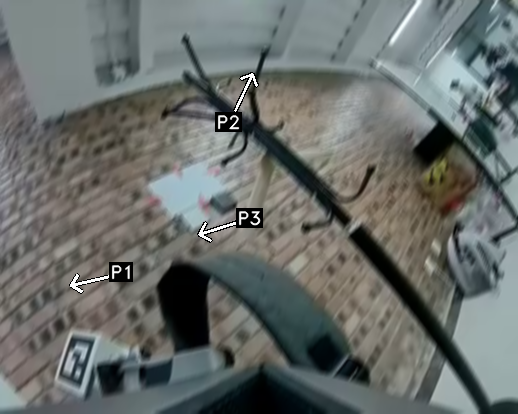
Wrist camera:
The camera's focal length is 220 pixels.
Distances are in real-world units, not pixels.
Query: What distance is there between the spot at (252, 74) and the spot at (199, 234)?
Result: 164.4 centimeters
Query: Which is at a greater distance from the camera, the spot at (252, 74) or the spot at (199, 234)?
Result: the spot at (252, 74)
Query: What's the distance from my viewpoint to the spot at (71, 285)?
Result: 61.7 centimeters
